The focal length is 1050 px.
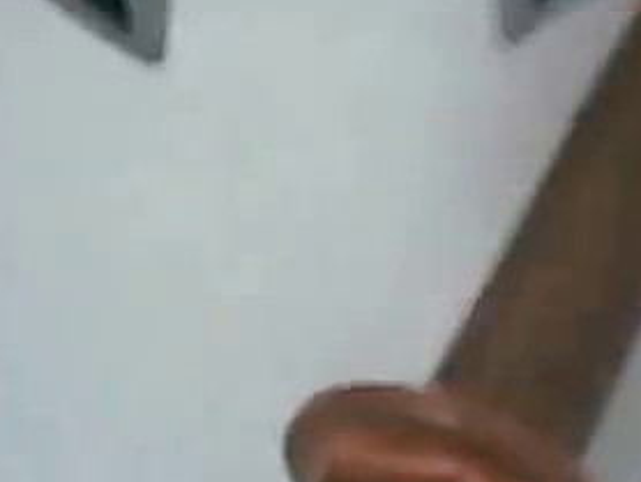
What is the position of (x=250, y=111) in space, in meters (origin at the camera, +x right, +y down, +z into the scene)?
(-0.011, -0.020, 0.165)

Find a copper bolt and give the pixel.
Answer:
(513, 441)

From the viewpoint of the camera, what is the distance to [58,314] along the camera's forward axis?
0.171m

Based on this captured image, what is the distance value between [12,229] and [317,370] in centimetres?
6.4

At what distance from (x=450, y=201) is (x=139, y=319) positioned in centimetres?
5.7

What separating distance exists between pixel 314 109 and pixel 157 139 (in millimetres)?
26

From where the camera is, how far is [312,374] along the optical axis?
0.195 meters

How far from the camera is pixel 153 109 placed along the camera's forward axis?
0.522 feet

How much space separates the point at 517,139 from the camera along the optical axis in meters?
0.184

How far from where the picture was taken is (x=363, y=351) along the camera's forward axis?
196 mm

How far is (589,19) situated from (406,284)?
2.09 inches

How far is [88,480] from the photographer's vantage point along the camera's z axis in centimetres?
19.0

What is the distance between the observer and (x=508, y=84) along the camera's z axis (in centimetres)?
17.8

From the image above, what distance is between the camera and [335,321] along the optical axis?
19.1 cm

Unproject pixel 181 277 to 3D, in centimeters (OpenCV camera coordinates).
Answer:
(-2.3, 0.6, 17.6)
